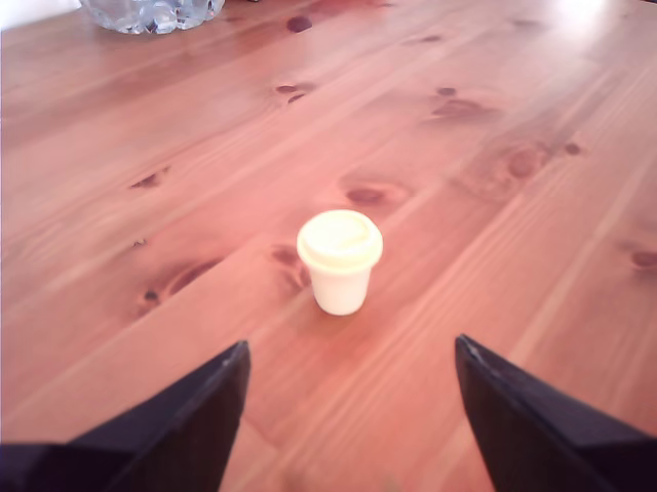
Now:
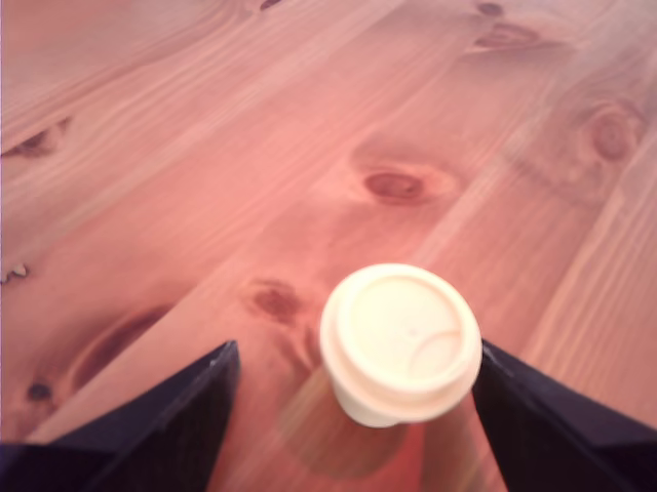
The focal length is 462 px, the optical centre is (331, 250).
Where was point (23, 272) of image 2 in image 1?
[142, 242]
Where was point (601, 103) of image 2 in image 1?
[519, 143]
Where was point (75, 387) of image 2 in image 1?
[171, 294]
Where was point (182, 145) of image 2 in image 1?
[234, 178]
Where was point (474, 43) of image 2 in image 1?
[432, 113]
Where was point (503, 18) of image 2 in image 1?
[455, 97]
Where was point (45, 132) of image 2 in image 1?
[155, 174]
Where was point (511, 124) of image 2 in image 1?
[450, 159]
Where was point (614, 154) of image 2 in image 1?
[522, 173]
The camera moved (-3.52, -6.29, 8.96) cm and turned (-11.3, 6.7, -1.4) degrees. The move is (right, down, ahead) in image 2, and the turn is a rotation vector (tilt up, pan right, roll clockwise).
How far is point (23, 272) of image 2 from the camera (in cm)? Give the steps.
In image 1: (142, 242)
Lens distortion: small
Without the rotation = (142, 242) rotated by (11.3, -6.7, 1.4) degrees = (71, 140)
Parallax in y = 140 − 272 = -132 px
Pixels from centre = 140 − 250 = -110 px
Depth = (focal length × move down − pixels from centre × move ahead) ÷ parallax = (462 × (-6.29) − (-110) × 8.96) ÷ (-132) = (-2905.98 − (-985.6)) ÷ (-132) = -1920.38 ÷ (-132) = 14.5 cm
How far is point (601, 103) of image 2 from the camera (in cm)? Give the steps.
In image 1: (519, 143)
Lens distortion: small
Without the rotation = (519, 143) rotated by (11.3, -6.7, 1.4) degrees = (472, 52)
Parallax in x = 472 − 601 = -129 px
Pixels from centre = 472 − 331 = 141 px
Depth = (focal length × move right − pixels from centre × move ahead) ÷ parallax = (462 × (-3.52) − 141 × 8.96) ÷ (-129) = (-1626.24 − 1263.36) ÷ (-129) = -2889.6 ÷ (-129) = 22.4 cm
